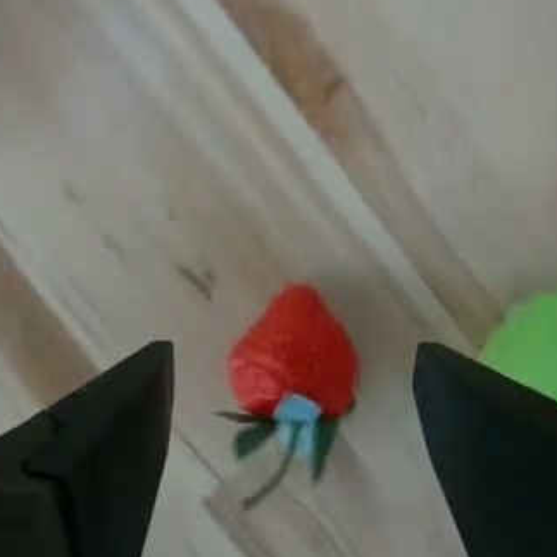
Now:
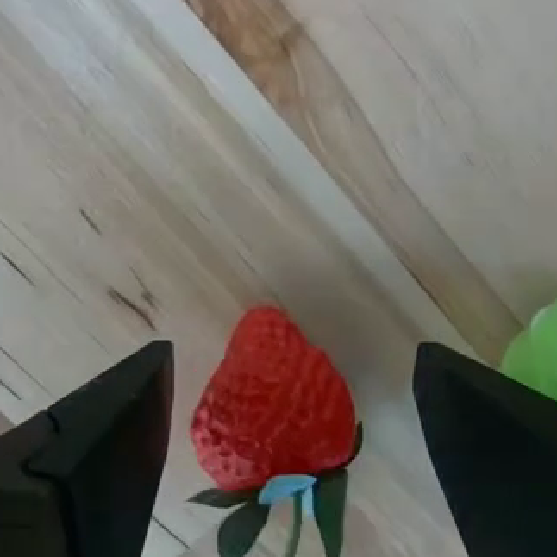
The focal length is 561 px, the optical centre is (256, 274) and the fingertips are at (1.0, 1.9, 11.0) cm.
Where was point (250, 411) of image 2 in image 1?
[277, 351]
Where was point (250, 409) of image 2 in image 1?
[277, 350]
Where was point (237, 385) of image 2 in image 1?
[269, 334]
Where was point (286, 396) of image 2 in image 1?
[306, 346]
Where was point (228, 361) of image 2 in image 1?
[265, 318]
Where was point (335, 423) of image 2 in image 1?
[340, 371]
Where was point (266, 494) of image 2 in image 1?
[279, 412]
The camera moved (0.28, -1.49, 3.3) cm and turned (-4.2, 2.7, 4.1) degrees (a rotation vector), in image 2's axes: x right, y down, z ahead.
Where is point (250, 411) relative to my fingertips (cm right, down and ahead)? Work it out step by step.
Same point in image 1: (277, 351)
Lens distortion: small
Corrected for the turn = (277, 351) rotated by (4.2, -2.7, -4.1) degrees = (254, 309)
Disparity in y = 309 - 411 = -102 px
Pixels from centre = 309 - 274 = 35 px
Depth = (focal length * move down - pixels from centre * move ahead) / disparity = (561 * (-1.49) - 35 * 3.3) / (-102) = (-835.89 - 115.5) / (-102) = -951.39 / (-102) = 9.3 cm
Right of the camera = (x - centre x) * depth / focal length = (250 - 256) * 9.3 / 561 = -0.1 cm
Down from the camera = (y - centre y) * depth / focal length = (411 - 274) * 9.3 / 561 = 2.3 cm
Offset = (right, down, depth) - fingertips = (-0.1, 2.3, 9.3) - (1.0, 1.9, 11.0) = (-1.1, 0.4, -1.7) cm
Between the fingers? yes
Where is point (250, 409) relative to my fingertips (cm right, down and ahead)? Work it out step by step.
Same point in image 1: (277, 350)
Lens distortion: small
Corrected for the turn = (277, 350) rotated by (4.2, -2.7, -4.1) degrees = (254, 308)
Disparity in y = 308 - 409 = -101 px
Pixels from centre = 308 - 274 = 34 px
Depth = (focal length * move down - pixels from centre * move ahead) / disparity = (561 * (-1.49) - 34 * 3.3) / (-101) = (-835.89 - 112.2) / (-101) = -948.09 / (-101) = 9.4 cm
Right of the camera = (x - centre x) * depth / focal length = (250 - 256) * 9.4 / 561 = -0.1 cm
Down from the camera = (y - centre y) * depth / focal length = (409 - 274) * 9.4 / 561 = 2.3 cm
Offset = (right, down, depth) - fingertips = (-0.1, 2.3, 9.4) - (1.0, 1.9, 11.0) = (-1.1, 0.4, -1.6) cm
Between the fingers? yes
